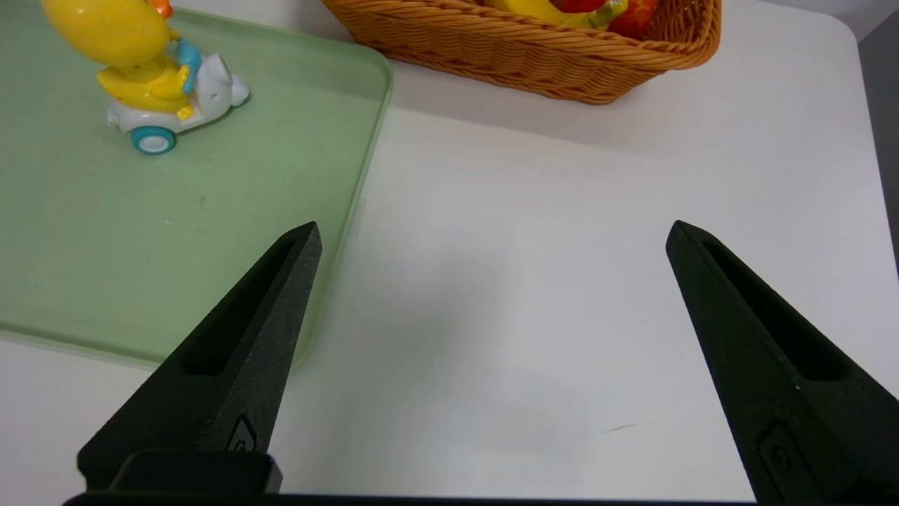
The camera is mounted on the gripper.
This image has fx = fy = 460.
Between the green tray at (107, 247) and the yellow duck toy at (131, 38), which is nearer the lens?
The yellow duck toy is nearer the lens.

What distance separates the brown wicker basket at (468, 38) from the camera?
Somewhere near 30.7 centimetres.

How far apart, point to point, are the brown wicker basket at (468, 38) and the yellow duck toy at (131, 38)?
Around 19.8 centimetres.

